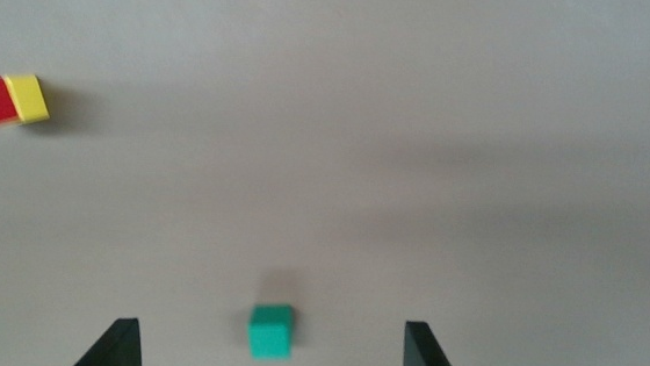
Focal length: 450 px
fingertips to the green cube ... 42.5 centimeters
